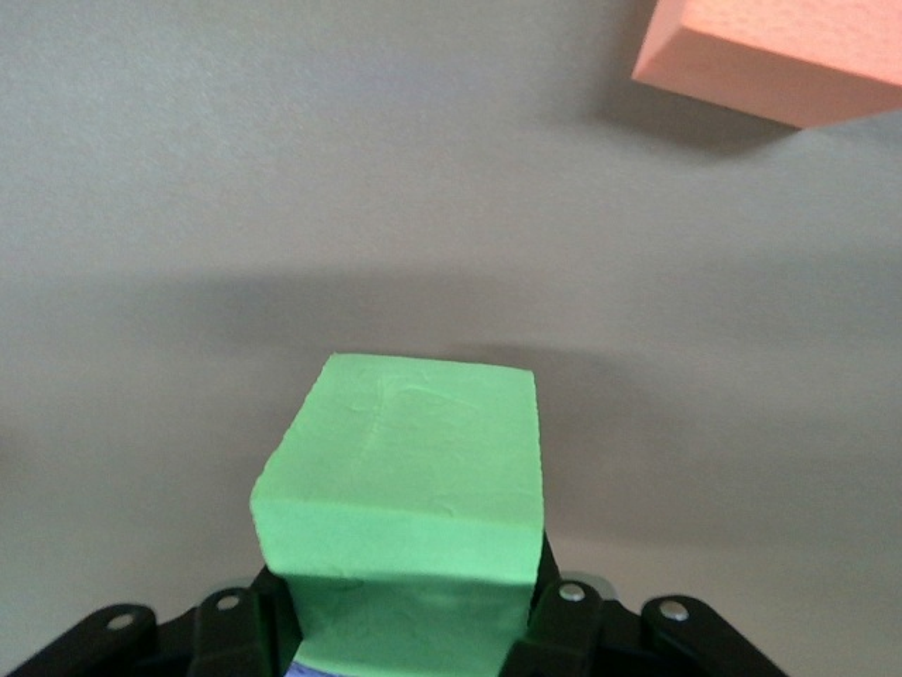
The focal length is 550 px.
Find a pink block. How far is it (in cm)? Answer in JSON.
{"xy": [794, 62], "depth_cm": 12.2}
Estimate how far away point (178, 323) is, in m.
0.23
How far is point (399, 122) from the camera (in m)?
0.19
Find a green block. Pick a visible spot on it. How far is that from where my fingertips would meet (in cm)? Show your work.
Where the fingertips would meet: pixel (418, 539), depth ≈ 16.4 cm
Green block: pixel (396, 499), depth ≈ 11.1 cm
Forward = object depth − fingertip depth = 11.1 − 16.4 = -5.3 cm
Right of the fingertips ≈ -0.1 cm
Down from the fingertips ≈ -2.7 cm
Distance = √(forward² + right² + down²) = √((-5.3)² + (-0.1)² + (-2.7)²) = 5.9 cm
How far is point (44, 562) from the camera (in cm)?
27.3
